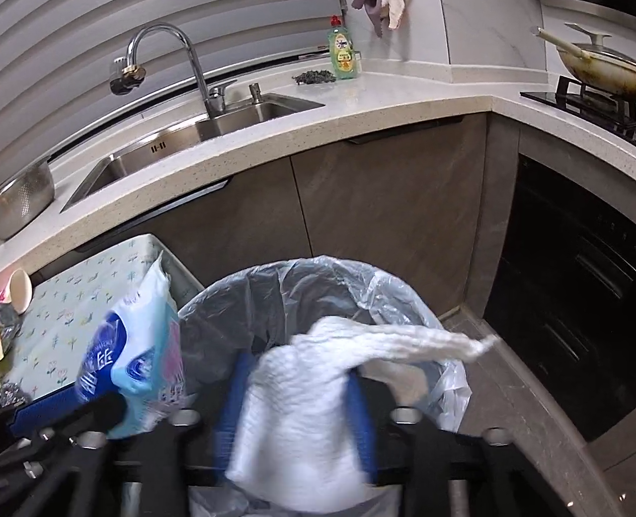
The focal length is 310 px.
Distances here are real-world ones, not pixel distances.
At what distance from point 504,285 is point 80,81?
1466mm

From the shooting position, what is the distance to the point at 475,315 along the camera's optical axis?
100.1cm

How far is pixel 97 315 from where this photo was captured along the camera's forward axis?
295 millimetres

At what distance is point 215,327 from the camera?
0.296 m

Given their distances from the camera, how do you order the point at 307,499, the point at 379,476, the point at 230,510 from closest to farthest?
the point at 379,476 → the point at 307,499 → the point at 230,510

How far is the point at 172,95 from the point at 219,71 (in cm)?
17.2

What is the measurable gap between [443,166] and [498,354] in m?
0.693

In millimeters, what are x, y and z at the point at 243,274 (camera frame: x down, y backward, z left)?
(14, -289, 70)

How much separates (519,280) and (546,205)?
0.253 meters

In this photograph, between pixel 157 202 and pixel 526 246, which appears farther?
pixel 526 246

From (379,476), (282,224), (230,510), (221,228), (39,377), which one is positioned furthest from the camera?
(282,224)

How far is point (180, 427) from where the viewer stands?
2.59 inches

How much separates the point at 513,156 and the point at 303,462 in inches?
30.47

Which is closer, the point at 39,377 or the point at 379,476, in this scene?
the point at 379,476

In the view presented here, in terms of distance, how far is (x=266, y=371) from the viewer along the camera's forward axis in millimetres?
118

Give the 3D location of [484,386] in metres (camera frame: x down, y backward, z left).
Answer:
(0.402, -0.850, -0.550)

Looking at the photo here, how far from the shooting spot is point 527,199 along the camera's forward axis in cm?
62.7

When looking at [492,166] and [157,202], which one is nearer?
[157,202]

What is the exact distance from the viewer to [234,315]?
308mm

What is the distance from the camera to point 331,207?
59.5 centimetres

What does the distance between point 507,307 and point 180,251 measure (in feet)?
2.944

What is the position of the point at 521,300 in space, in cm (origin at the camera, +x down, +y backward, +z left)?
(10.8, -75.8, -58.9)

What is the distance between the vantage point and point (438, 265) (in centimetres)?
83.9
